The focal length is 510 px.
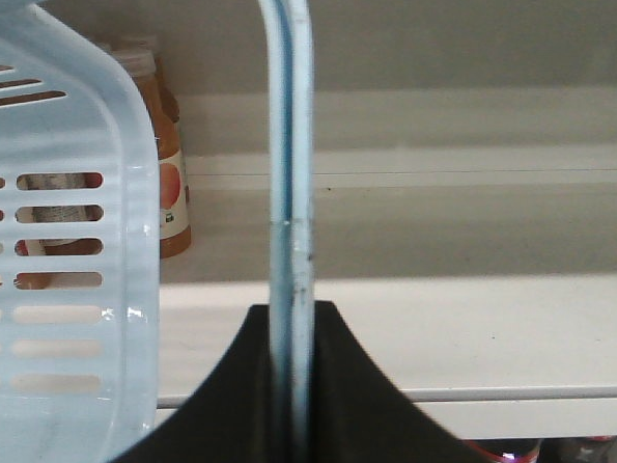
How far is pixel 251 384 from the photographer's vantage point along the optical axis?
8.2 centimetres

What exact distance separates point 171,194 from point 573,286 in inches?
15.09

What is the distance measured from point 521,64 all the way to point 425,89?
10.9 centimetres

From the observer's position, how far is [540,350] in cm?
39.5

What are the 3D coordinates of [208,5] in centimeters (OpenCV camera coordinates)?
(-11.2, -25.5, 56.7)

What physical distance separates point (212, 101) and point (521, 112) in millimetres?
375

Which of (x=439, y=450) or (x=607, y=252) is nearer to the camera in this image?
(x=439, y=450)

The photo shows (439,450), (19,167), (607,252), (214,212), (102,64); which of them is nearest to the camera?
(439,450)

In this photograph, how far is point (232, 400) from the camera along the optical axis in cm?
7.7

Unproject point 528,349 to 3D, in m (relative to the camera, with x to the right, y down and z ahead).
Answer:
(0.164, 0.088, 0.396)

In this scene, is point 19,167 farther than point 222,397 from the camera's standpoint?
Yes

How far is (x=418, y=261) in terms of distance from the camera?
50.6 centimetres

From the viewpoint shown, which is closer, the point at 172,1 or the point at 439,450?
the point at 439,450

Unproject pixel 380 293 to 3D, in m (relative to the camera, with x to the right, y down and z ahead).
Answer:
(0.063, 0.054, 0.457)

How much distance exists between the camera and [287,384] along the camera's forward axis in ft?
0.30

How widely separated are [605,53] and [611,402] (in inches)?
16.43

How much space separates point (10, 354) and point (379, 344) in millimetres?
251

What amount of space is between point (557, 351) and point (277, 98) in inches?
14.47

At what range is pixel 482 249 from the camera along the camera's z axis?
0.53 m

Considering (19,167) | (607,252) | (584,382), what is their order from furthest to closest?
(607,252), (584,382), (19,167)

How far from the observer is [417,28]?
58.0cm

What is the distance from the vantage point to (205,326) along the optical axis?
0.42m

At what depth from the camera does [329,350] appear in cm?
9.3
